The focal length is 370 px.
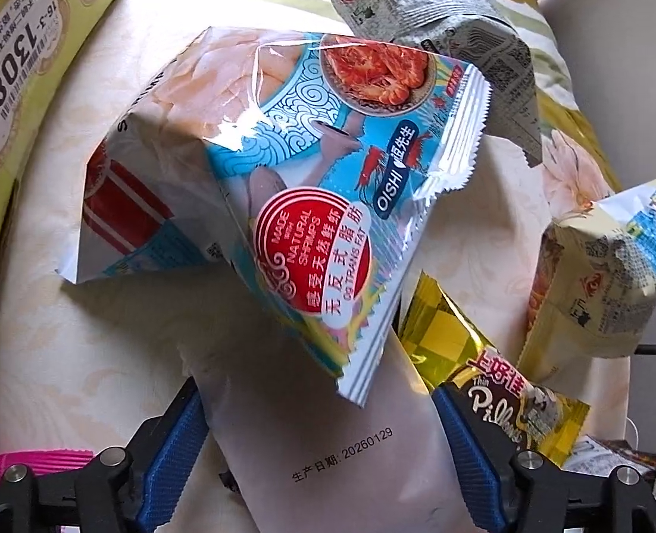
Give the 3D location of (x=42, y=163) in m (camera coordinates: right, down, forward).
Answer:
(-0.150, -0.058, 0.145)

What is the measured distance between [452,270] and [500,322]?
5.0 centimetres

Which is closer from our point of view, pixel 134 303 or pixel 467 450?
pixel 467 450

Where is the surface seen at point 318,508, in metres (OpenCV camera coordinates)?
(-0.003, 0.070, 0.090)

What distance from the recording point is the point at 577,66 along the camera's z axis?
72.2 centimetres

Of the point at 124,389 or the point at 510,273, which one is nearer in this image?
the point at 124,389

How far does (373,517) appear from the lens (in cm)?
8.7

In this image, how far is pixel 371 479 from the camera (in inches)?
3.60

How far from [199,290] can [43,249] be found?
8.5 centimetres

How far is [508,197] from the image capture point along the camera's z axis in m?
0.245

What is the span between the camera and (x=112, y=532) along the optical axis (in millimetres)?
45

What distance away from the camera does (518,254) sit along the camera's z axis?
0.771 ft

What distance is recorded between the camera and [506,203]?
0.242 meters

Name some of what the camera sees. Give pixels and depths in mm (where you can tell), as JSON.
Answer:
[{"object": "plain white packet", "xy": [341, 463], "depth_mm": 94}, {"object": "cream floral tabletop", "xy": [97, 356], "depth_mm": 140}, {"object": "blue shrimp-cracker bag", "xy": [324, 195]}]

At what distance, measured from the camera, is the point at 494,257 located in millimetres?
225

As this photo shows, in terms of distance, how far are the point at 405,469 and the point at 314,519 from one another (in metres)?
0.031

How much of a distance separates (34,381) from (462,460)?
7.02 inches

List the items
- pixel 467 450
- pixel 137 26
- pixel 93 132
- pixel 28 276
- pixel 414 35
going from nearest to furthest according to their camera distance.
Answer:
pixel 467 450
pixel 414 35
pixel 28 276
pixel 93 132
pixel 137 26
